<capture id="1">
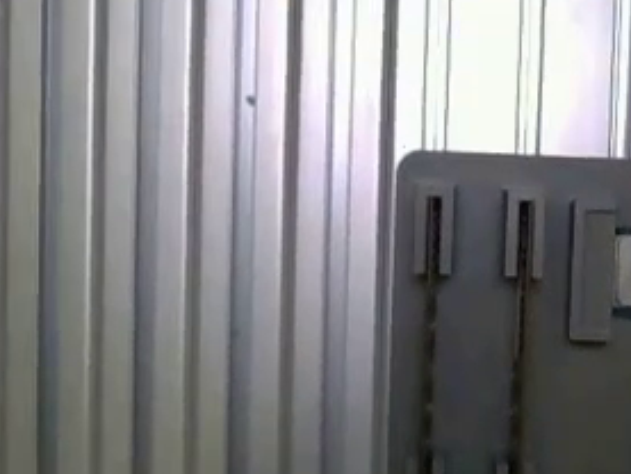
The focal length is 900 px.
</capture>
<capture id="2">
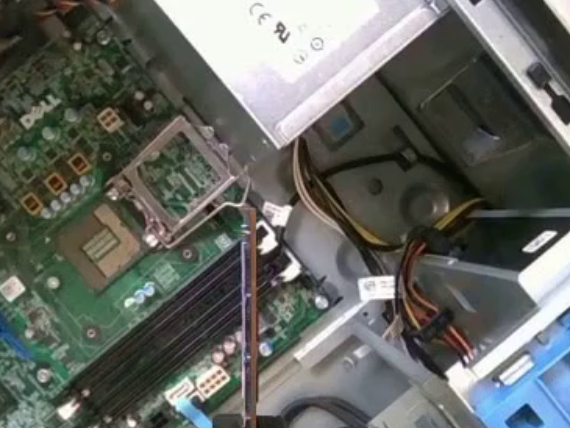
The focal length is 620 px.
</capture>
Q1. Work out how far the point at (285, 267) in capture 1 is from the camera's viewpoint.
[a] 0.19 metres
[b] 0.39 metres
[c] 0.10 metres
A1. [b]

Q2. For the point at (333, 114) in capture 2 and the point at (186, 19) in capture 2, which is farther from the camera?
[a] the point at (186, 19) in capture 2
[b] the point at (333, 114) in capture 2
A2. [b]

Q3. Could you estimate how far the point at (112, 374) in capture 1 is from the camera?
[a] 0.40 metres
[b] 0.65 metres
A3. [a]

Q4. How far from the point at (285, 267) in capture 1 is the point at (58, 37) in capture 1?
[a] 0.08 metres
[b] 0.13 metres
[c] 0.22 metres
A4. [b]

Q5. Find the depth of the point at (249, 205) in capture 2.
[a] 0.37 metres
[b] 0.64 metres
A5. [a]

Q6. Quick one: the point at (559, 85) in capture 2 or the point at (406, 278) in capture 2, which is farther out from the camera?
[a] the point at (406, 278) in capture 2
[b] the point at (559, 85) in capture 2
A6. [a]

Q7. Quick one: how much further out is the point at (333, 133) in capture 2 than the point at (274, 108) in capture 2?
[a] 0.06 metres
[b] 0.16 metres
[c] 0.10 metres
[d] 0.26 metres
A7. [b]

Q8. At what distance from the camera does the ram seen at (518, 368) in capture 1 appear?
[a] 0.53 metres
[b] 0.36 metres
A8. [b]

